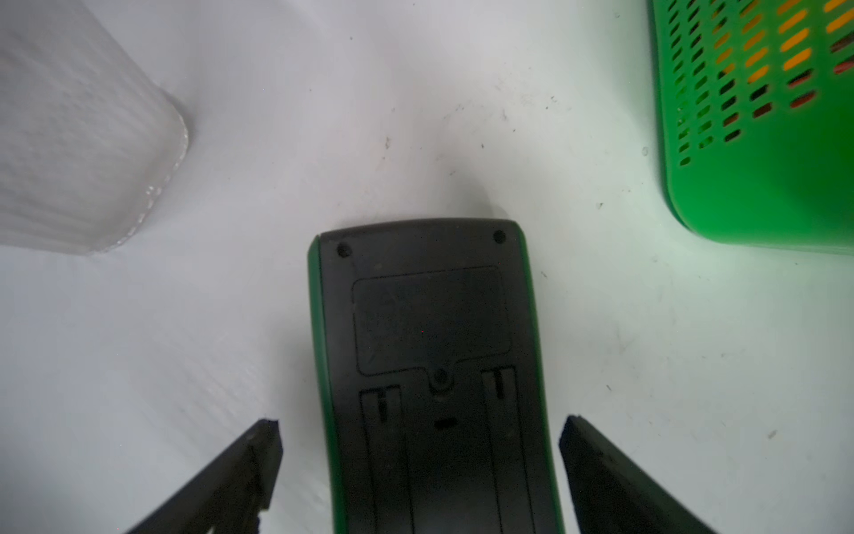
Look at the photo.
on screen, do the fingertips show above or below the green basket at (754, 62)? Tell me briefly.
The fingertips appear below the green basket at (754, 62) in the photo.
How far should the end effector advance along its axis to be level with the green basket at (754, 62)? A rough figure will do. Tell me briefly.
9 cm ahead.
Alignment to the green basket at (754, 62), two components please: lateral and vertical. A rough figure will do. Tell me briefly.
It needs 14 cm to the right and 10 cm up.
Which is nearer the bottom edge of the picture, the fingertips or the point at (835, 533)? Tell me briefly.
The point at (835, 533) is closer to the bottom edge than the fingertips.
